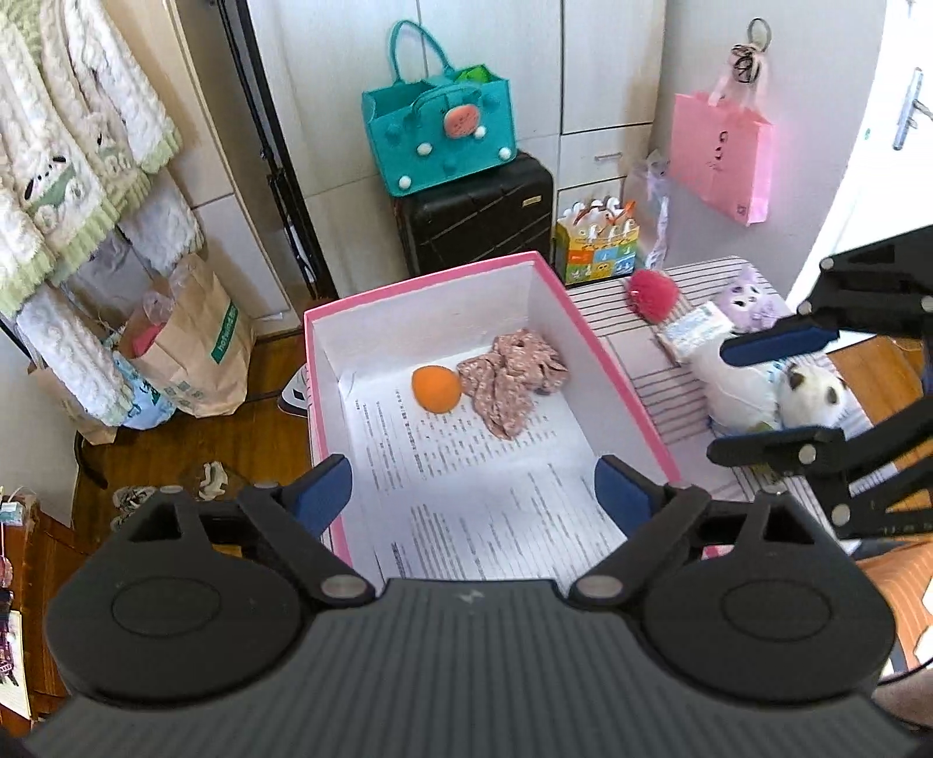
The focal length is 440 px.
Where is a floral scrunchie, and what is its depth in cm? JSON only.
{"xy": [514, 373], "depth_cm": 35.0}
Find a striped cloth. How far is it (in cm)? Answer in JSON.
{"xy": [606, 315], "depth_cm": 46.4}
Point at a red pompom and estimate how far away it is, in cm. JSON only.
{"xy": [652, 288], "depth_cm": 44.0}
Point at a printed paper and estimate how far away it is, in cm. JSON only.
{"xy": [466, 484], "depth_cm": 35.3}
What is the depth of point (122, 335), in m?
0.826
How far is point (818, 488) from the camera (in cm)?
11.2
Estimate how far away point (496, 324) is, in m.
0.412
